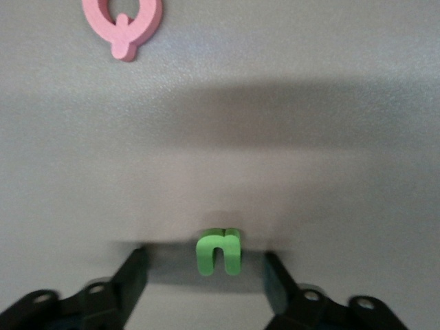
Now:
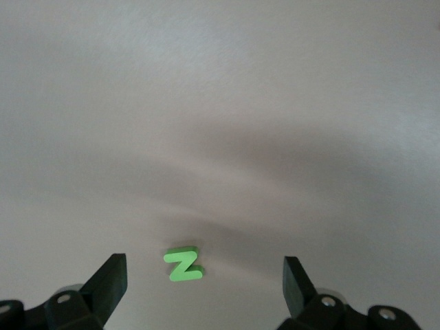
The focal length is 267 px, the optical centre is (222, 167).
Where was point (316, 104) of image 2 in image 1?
[380, 161]
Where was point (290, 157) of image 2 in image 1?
[361, 245]
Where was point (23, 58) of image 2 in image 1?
out of view
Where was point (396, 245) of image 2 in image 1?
out of view
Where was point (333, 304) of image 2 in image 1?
on the gripper
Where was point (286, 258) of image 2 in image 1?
on the gripper
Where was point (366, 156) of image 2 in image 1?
out of view
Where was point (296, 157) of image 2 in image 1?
[371, 241]
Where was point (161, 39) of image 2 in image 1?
[121, 142]
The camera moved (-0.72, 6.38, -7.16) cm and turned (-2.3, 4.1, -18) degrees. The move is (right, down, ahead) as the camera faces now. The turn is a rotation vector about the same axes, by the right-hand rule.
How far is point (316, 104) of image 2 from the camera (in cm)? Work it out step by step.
Same point in image 1: (380, 161)
Lens distortion: small
With the camera's turn undone = (380, 161) rotated by (2.3, -4.1, 18) degrees = (351, 195)
Parallax in y = 195 - 104 = 91 px
Pixels from centre = 195 - 167 = 28 px
Depth = (focal length · move down - pixels from centre · move ahead) / parallax = (267 · 6.38 - 28 · (-7.16)) / 91 = (1703.46 - (-200.48)) / 91 = 1903.94 / 91 = 20.9 cm
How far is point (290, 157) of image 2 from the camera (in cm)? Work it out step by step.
Same point in image 1: (361, 245)
Lens distortion: small
With the camera's turn undone = (361, 245) rotated by (2.3, -4.1, 18) degrees = (309, 266)
Parallax in y = 266 - 157 = 109 px
Pixels from centre = 266 - 167 = 99 px
Depth = (focal length · move down - pixels from centre · move ahead) / parallax = (267 · 6.38 - 99 · (-7.16)) / 109 = (1703.46 - (-708.84)) / 109 = 2412.3 / 109 = 22.1 cm
